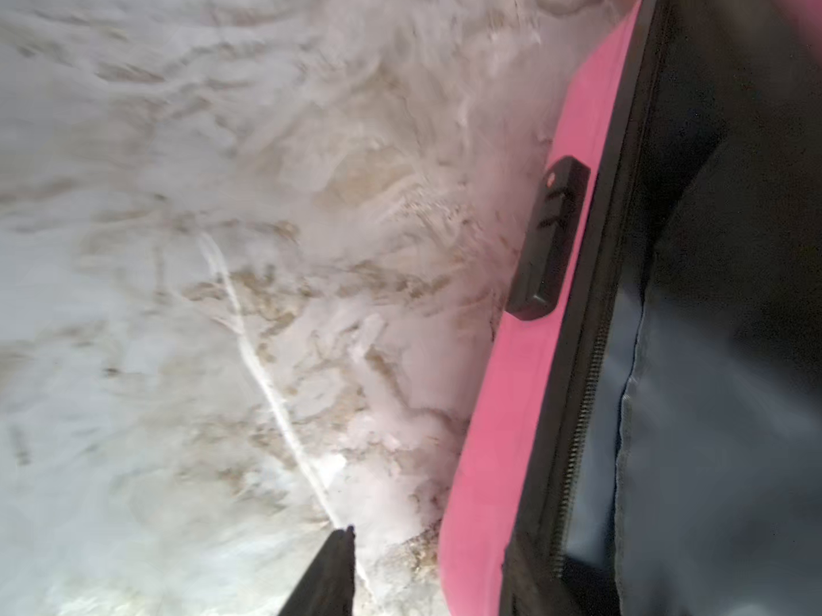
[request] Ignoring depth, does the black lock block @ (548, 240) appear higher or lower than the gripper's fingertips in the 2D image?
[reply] higher
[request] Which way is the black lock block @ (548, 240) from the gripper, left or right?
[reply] right
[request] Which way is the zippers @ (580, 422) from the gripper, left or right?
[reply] right
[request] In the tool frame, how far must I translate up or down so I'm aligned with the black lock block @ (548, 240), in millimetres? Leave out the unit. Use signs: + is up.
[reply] 41
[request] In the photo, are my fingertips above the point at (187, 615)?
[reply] yes
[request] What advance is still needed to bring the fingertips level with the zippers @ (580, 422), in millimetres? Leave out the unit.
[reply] 50
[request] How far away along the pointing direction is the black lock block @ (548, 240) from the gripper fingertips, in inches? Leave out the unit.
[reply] 4.5
